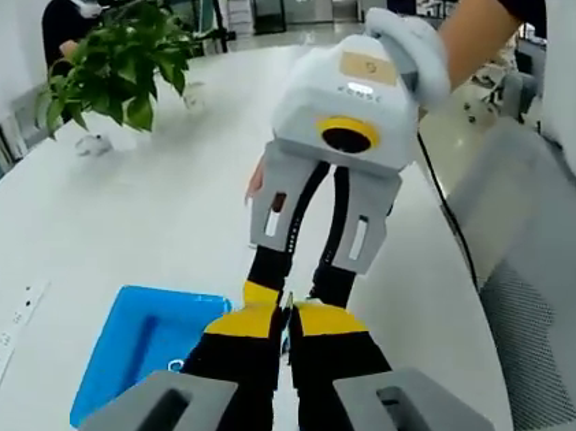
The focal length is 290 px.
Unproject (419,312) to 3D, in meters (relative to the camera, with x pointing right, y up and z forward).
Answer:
(0.137, -0.107, 0.271)

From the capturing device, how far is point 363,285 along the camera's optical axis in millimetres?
309

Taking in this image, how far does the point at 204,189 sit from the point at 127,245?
0.16m

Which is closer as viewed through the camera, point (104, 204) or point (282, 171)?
point (282, 171)

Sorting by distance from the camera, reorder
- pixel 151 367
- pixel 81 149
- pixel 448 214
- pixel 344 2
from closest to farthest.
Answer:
pixel 151 367
pixel 448 214
pixel 81 149
pixel 344 2

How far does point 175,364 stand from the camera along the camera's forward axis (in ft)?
0.80

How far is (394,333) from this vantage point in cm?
25.9

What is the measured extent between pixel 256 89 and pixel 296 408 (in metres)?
0.87

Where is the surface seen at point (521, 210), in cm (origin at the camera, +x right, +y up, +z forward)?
(28.1, -0.6, 26.4)

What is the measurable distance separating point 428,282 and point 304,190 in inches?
8.52

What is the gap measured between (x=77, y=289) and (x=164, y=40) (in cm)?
50.9

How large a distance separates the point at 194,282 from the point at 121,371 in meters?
0.14

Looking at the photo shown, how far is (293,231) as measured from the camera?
0.558 ft

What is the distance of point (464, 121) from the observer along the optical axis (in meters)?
2.17

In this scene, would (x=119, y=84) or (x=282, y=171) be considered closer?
(x=282, y=171)

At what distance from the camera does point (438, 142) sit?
197.3cm

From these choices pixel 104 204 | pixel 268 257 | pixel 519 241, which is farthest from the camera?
pixel 104 204

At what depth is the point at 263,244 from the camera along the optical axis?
6.61 inches

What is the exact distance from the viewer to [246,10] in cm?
508.3

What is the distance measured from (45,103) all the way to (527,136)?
0.83m

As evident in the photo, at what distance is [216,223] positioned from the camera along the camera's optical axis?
0.41m

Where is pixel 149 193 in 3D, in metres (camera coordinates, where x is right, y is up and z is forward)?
(-0.247, 0.033, 0.473)

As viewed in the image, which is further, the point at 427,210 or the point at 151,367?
the point at 427,210
